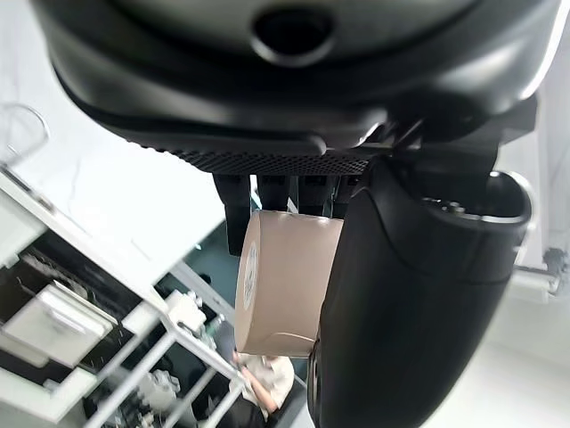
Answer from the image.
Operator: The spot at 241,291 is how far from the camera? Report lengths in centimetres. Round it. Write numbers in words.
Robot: Fifteen centimetres
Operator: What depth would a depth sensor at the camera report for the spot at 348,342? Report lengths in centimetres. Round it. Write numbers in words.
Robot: Seven centimetres
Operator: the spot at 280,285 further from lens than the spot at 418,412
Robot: Yes
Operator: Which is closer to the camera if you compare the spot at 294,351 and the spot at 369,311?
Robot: The spot at 369,311
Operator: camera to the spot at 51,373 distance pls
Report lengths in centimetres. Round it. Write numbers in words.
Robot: One hundred one centimetres
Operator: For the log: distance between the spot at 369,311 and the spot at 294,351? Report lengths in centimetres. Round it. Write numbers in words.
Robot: Seven centimetres
